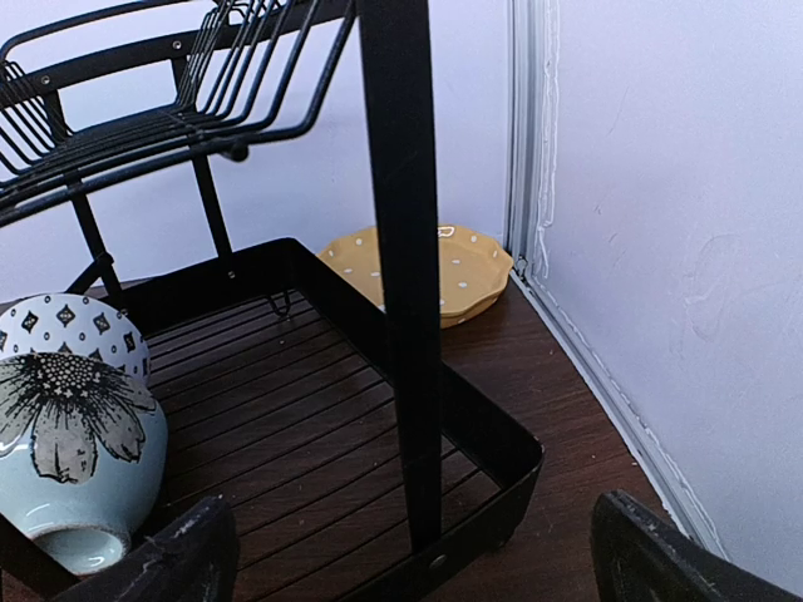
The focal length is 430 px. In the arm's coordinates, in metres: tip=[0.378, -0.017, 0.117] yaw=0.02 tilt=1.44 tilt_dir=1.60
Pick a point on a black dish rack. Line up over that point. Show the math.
Black dish rack: at (319, 335)
Going straight down, the gripper lands: below the picture
Gap right in the picture ≈ -0.079 m
Gap up in the picture ≈ 0.226 m
Picture right, in the arm's axes = (cos(yaw), sin(yaw)) = (cos(0.02), sin(0.02)) = (1.000, 0.020)
Picture up, in the arm's axes = (-sin(yaw), cos(yaw)) = (-0.020, 1.000)
Move = gap right · picture right + gap up · picture up = -0.079 · (1.000, 0.020) + 0.226 · (-0.020, 1.000) = (-0.084, 0.224) m
Goal = tip + move = (0.378, -0.017) + (-0.084, 0.224) = (0.294, 0.207) m
Distance to move = √((-0.084)² + 0.224²) = 0.239 m
Lined up before moving (within 0.02 m)? 0.239 ≥ 0.02, so no
